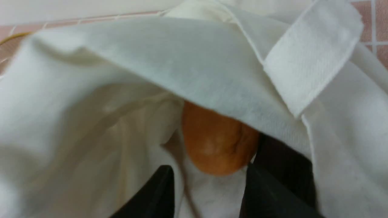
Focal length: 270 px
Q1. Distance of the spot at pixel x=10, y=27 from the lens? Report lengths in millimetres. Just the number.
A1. 334

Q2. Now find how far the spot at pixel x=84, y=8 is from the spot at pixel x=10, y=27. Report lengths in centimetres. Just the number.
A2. 10.5

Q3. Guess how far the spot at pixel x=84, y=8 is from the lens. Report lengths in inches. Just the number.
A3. 12.1

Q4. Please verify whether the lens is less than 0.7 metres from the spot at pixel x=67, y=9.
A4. Yes.

